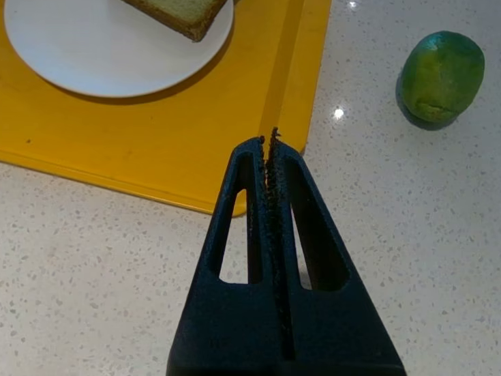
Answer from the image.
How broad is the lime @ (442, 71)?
I'd put it at 0.060 m.
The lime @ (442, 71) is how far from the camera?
It's about 0.343 m away.
